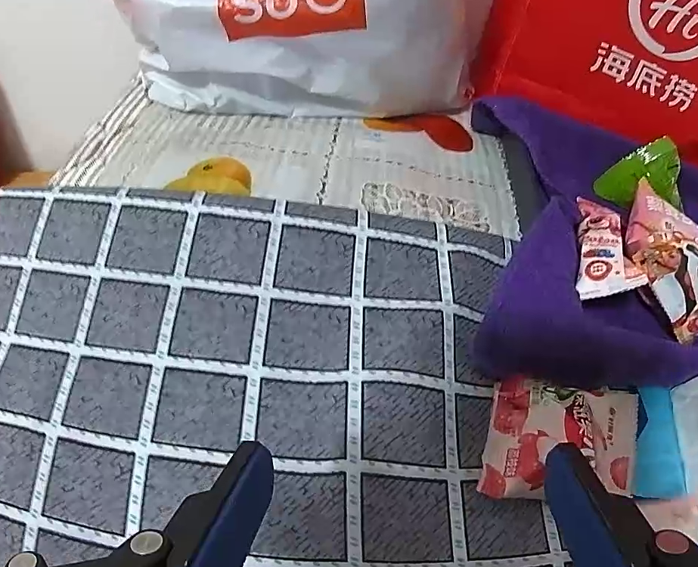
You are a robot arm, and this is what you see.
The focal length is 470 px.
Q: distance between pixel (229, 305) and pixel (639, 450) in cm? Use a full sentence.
The straight-line distance between pixel (229, 305) and pixel (639, 450) is 20.9 centimetres.
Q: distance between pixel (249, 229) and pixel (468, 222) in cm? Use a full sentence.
The straight-line distance between pixel (249, 229) and pixel (468, 222) is 12.7 centimetres.
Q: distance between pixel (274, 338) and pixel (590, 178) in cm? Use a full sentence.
The straight-line distance between pixel (274, 338) and pixel (590, 178) is 26.4 centimetres.
